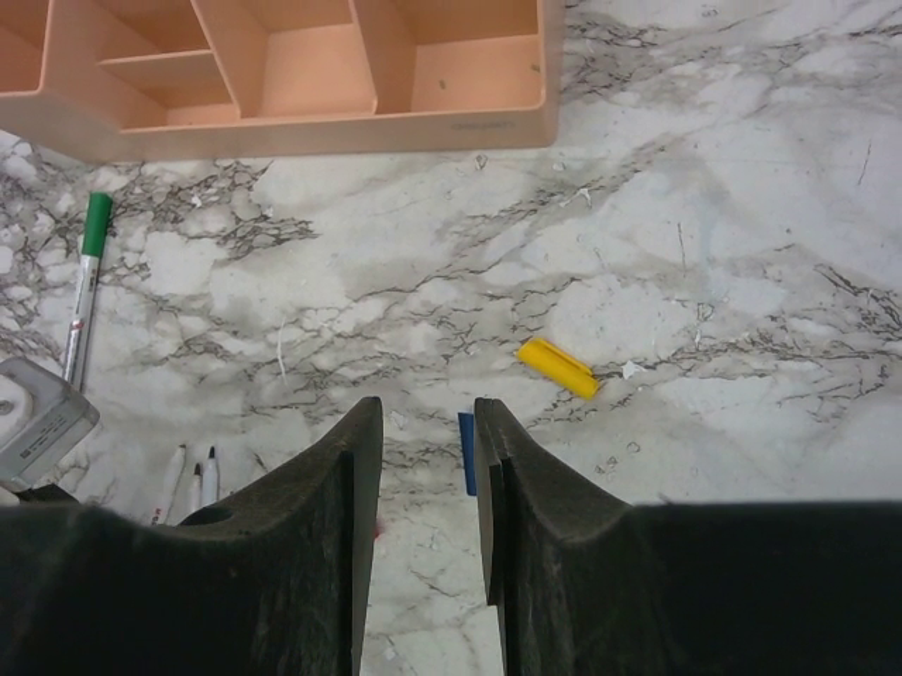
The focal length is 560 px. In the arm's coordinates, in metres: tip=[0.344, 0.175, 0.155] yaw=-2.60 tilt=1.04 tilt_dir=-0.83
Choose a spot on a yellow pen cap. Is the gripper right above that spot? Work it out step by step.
Yellow pen cap: pixel (550, 359)
Where the gripper would land: (522, 409)
Gap right in the image ≈ 0.016 m
Gap up in the image ≈ 0.024 m
Image right, in the arm's axes = (cos(yaw), sin(yaw)) = (cos(-2.60), sin(-2.60)) = (-0.857, -0.516)
Image up, in the arm's axes = (-sin(yaw), cos(yaw)) = (0.516, -0.857)
Move = gap right × image right + gap up × image up = 0.016 × (-0.857, -0.516) + 0.024 × (0.516, -0.857) = (-0.001, -0.029) m
Goal = tip + move = (0.344, 0.175) + (-0.001, -0.029) = (0.343, 0.146) m
Distance to move = √((-0.001)² + (-0.029)²) = 0.029 m
Lined up (within 0.02 m)? 0.029 ≥ 0.02, so no
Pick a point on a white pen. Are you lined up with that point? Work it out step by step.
White pen: pixel (212, 471)
Where the gripper would land: (522, 409)
Gap right in the image ≈ -0.184 m
Gap up in the image ≈ -0.035 m
Image right, in the arm's axes = (cos(yaw), sin(yaw)) = (cos(-2.60), sin(-2.60)) = (-0.857, -0.516)
Image up, in the arm's axes = (-sin(yaw), cos(yaw)) = (0.516, -0.857)
Move = gap right × image right + gap up × image up = -0.184 × (-0.857, -0.516) + (-0.035) × (0.516, -0.857) = (0.140, 0.125) m
Goal = tip + move = (0.344, 0.175) + (0.140, 0.125) = (0.484, 0.300) m
Distance to move = √(0.140² + 0.125²) = 0.188 m
Lined up (within 0.02 m)? 0.188 ≥ 0.02, so no
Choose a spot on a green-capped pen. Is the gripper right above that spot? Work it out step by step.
Green-capped pen: pixel (102, 204)
Where the gripper would land: (522, 409)
Gap right in the image ≈ -0.271 m
Gap up in the image ≈ 0.134 m
Image right, in the arm's axes = (cos(yaw), sin(yaw)) = (cos(-2.60), sin(-2.60)) = (-0.857, -0.516)
Image up, in the arm's axes = (-sin(yaw), cos(yaw)) = (0.516, -0.857)
Move = gap right × image right + gap up × image up = -0.271 × (-0.857, -0.516) + 0.134 × (0.516, -0.857) = (0.301, 0.025) m
Goal = tip + move = (0.344, 0.175) + (0.301, 0.025) = (0.645, 0.200) m
Distance to move = √(0.301² + 0.025²) = 0.302 m
Lined up (within 0.02 m)? 0.302 ≥ 0.02, so no
